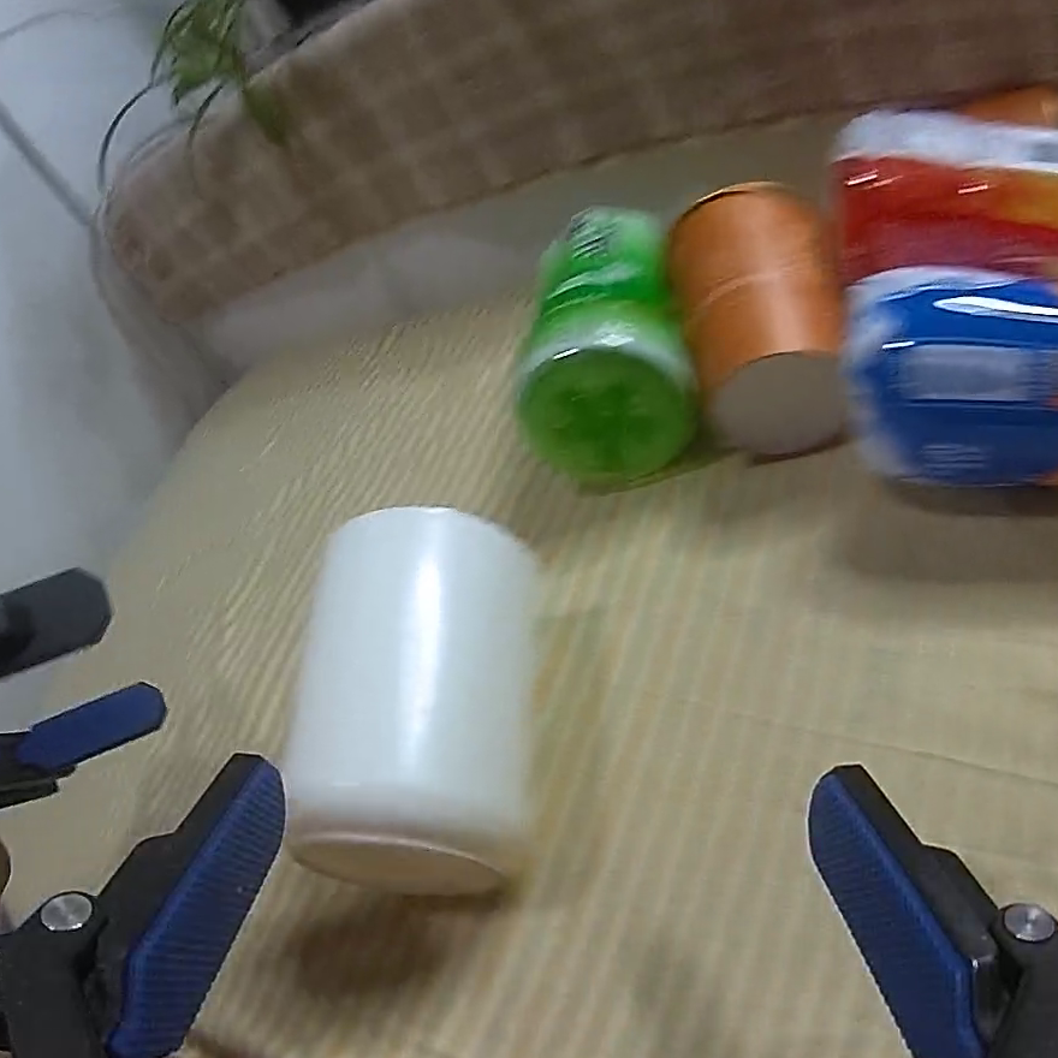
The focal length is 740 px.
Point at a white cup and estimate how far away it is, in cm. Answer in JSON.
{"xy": [409, 749], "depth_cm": 16.5}
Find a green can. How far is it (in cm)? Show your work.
Location: (608, 396)
Edges: (524, 346), (685, 346)
Size in the image = 685 - 524 = 161 px
Real size: about 5.3 cm
Depth = focal length * real size / size in the image = 740 * 5.3 / 161 = 24.4 cm
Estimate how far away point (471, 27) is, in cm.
28.1
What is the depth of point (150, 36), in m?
0.465
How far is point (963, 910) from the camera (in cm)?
6.8
